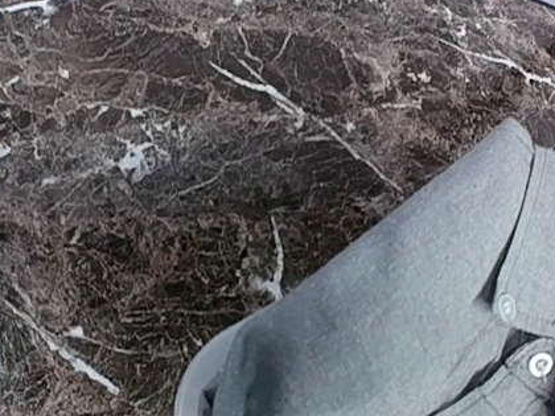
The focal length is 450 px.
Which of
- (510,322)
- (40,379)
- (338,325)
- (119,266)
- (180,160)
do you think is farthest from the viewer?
(180,160)

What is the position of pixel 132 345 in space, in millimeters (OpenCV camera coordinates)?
(-82, 77, 239)

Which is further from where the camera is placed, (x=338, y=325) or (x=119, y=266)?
(x=119, y=266)

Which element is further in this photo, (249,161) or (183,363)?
(249,161)

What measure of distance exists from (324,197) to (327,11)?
181 mm

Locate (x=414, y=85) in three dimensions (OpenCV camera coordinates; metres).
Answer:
(0.120, -0.109, 0.379)

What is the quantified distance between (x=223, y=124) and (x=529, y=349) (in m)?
0.23

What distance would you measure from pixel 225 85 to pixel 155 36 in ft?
0.22

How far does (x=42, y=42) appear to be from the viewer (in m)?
0.28

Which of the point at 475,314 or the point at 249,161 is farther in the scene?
the point at 249,161

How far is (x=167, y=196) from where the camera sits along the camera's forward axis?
275 mm

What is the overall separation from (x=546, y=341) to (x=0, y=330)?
28.0cm

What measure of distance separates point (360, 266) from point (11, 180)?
0.712 feet

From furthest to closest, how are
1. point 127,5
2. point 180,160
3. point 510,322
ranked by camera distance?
point 127,5 → point 180,160 → point 510,322

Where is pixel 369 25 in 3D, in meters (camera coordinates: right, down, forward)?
(0.083, -0.167, 0.387)

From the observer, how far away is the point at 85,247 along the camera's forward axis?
0.25 meters

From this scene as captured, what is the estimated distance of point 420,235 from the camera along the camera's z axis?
162mm

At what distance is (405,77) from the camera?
37.8 cm

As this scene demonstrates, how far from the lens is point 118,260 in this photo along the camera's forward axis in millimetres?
253

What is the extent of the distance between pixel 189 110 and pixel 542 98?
0.40m

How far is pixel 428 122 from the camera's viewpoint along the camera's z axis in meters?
0.37

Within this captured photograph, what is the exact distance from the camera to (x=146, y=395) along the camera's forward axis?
0.23m

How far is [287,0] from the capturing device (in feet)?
1.20
